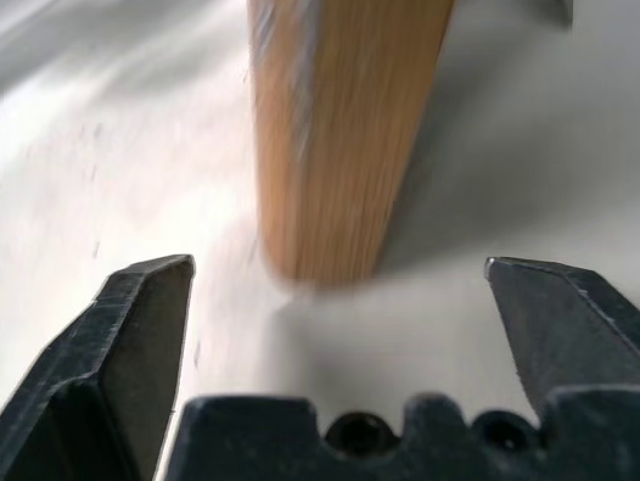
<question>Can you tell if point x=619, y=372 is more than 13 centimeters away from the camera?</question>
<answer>no</answer>
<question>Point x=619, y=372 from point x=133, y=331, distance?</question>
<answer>6.8 centimeters</answer>
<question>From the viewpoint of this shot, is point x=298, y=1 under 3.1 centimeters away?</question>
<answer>no</answer>
